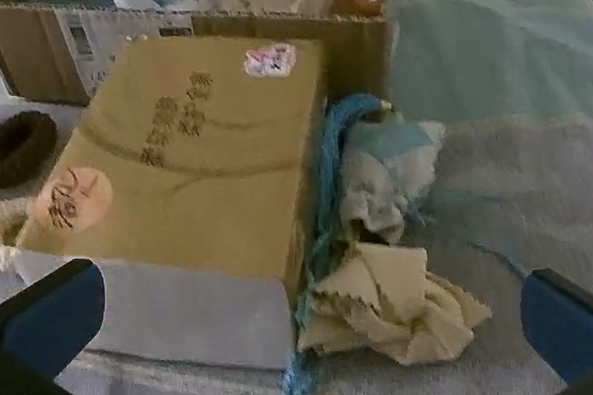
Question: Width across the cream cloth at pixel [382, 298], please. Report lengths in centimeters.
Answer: 4.0

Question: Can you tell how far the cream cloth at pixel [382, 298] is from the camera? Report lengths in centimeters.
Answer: 21.6

